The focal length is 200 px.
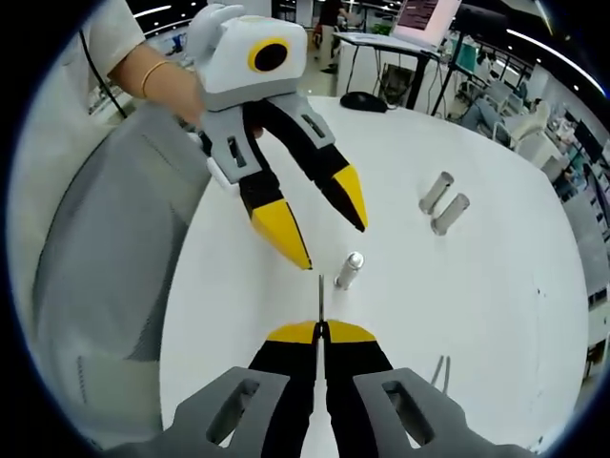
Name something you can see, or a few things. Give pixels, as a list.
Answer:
- cotter pin (321, 298)

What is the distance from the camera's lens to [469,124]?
4.303 feet

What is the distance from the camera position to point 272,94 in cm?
12.6

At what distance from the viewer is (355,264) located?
14.5 centimetres

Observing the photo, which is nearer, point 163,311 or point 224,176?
point 224,176

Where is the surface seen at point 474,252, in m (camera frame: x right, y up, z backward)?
(0.224, -0.028, -0.221)

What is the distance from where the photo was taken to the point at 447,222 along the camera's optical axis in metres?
0.212

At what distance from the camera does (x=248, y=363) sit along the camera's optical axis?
157 millimetres

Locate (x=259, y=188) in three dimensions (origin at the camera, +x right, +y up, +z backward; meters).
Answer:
(-0.034, 0.027, -0.117)

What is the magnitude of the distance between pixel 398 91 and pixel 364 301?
256.6 cm

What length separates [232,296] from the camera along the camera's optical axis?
0.189m

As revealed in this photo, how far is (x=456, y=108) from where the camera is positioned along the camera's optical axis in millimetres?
1715

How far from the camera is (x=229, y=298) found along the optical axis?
7.39 inches

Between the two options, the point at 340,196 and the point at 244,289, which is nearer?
the point at 340,196

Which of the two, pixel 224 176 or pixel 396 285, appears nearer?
pixel 224 176

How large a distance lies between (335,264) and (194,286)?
15.8 centimetres

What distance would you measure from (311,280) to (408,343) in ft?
0.403

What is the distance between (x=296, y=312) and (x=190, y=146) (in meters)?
0.280
